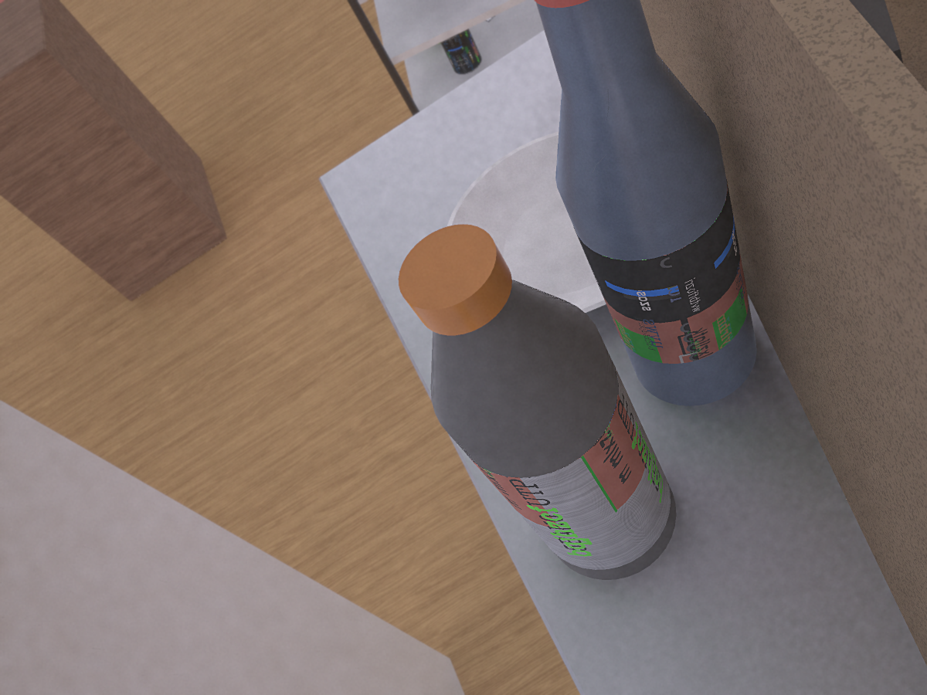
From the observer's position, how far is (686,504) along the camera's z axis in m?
0.35

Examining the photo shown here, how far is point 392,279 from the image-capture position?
507 millimetres

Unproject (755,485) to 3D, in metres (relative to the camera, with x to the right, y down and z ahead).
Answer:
(0.129, 0.061, 0.347)

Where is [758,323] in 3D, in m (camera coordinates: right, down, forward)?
(0.146, -0.012, 0.389)

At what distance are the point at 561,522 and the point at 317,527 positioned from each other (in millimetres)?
1367

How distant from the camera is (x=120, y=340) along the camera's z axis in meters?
2.18

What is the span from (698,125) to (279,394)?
1.65 m

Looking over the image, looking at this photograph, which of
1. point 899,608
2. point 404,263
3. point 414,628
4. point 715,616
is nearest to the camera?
point 404,263

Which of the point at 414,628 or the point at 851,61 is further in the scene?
the point at 414,628

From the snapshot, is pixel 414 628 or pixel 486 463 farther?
pixel 414 628

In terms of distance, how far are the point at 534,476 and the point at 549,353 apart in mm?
48

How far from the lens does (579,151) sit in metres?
0.27

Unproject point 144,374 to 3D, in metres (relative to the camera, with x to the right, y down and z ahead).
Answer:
(-0.836, 0.070, 2.061)

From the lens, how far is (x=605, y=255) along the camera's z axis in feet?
0.98

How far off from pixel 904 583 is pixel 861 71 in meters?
0.19

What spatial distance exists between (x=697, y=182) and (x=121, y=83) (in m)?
2.26

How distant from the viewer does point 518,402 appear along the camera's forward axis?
23.8cm

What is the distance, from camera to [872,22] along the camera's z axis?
0.38m

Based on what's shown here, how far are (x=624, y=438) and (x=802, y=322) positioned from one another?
0.08 m

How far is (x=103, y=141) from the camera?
1921mm

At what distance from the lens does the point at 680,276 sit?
0.981 ft

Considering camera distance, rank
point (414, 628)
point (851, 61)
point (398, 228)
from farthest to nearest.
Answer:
point (414, 628) → point (398, 228) → point (851, 61)
